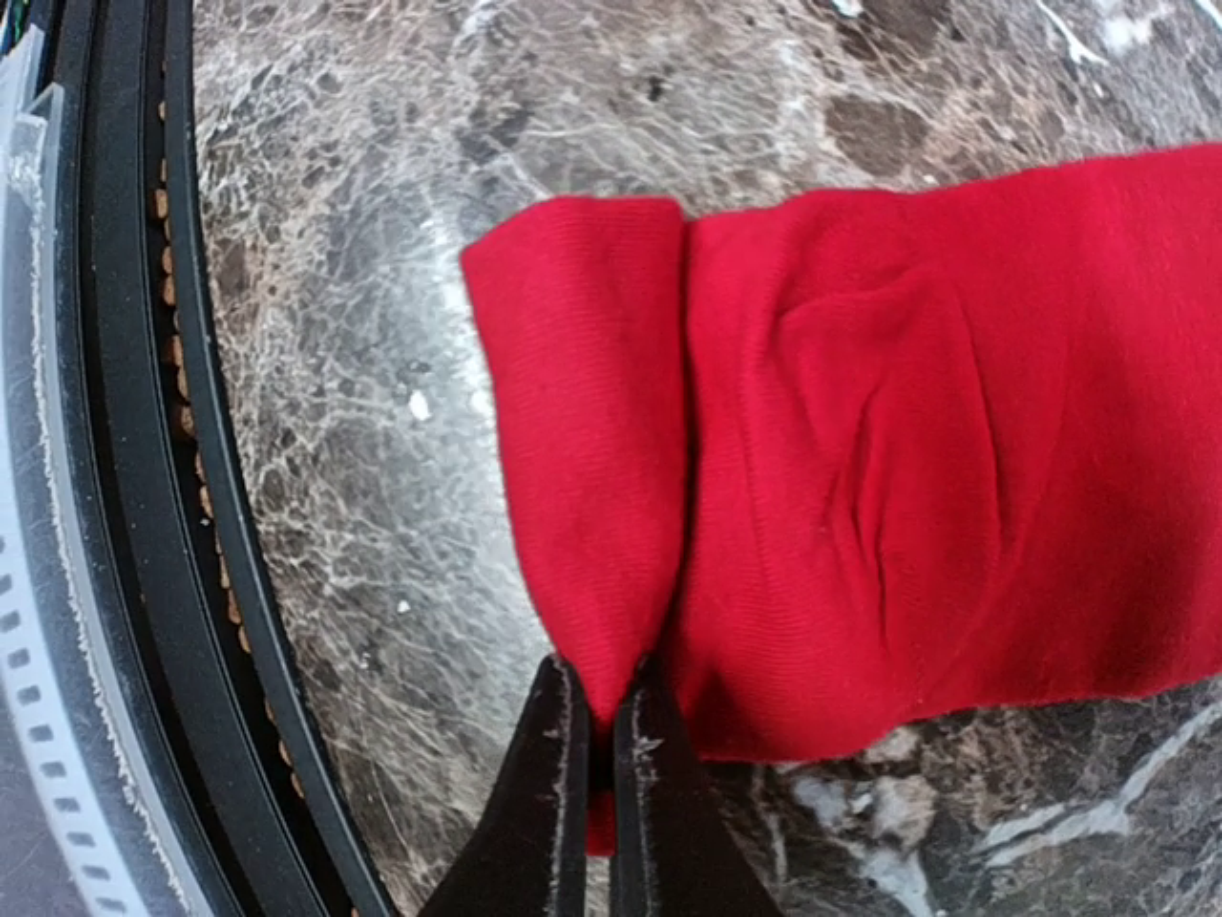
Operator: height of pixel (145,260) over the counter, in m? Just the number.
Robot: 0.000
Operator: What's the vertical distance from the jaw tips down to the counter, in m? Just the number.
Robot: 0.018
